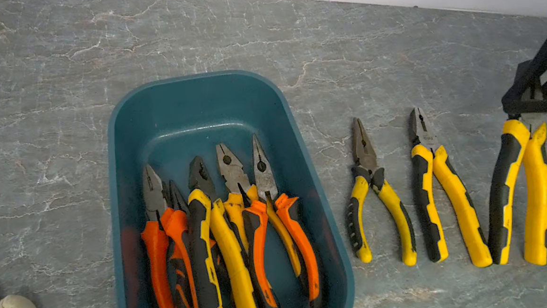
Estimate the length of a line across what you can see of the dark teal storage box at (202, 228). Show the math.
True size ~ 16.6 cm
Edges: (113, 253), (324, 195)
Size in pixels = sqrt((324 - 113)**2 + (253 - 195)**2) = 219 px
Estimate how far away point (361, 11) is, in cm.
47.9
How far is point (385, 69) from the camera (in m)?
0.424
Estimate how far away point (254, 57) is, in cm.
42.4
